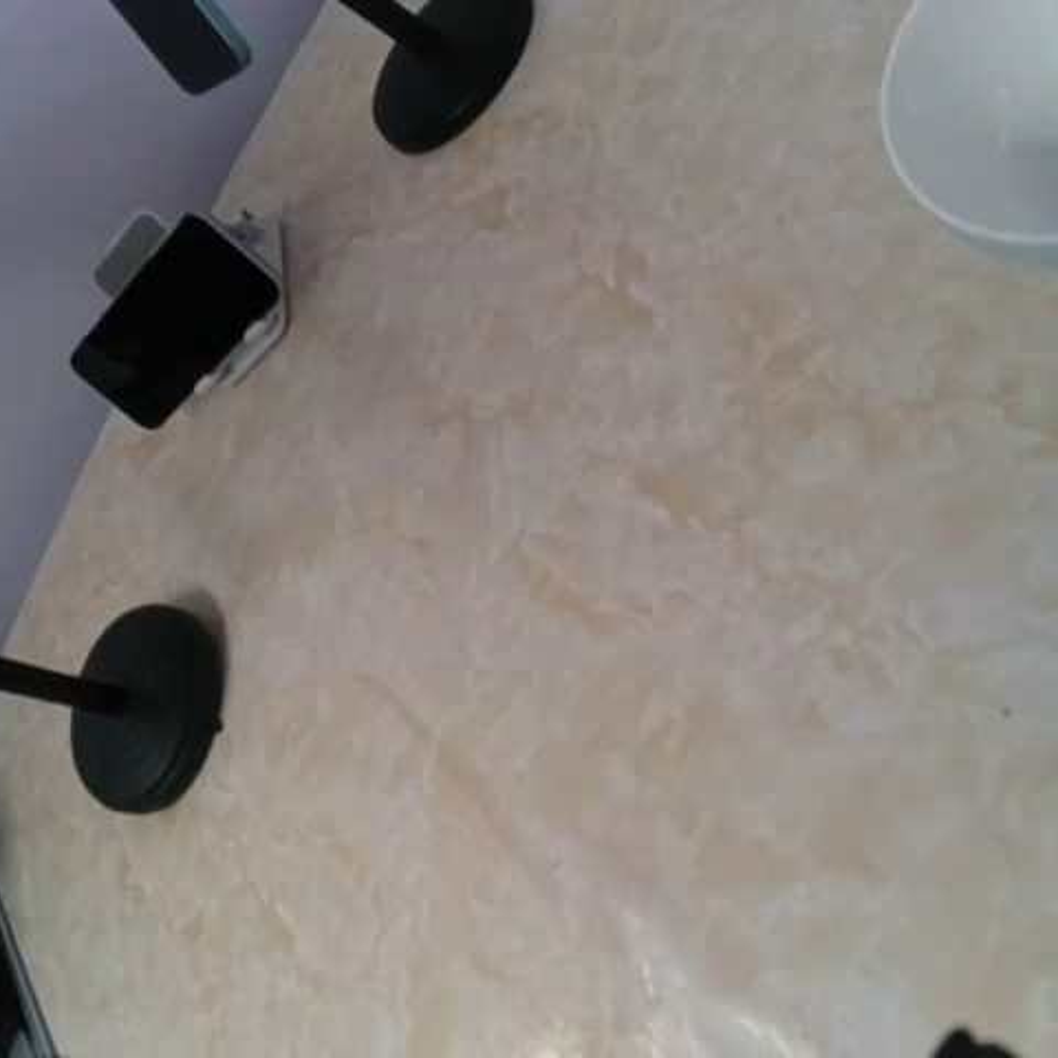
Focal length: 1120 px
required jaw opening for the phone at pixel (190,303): 68 millimetres
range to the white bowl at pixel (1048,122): 298 millimetres
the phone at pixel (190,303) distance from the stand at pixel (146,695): 217 millimetres
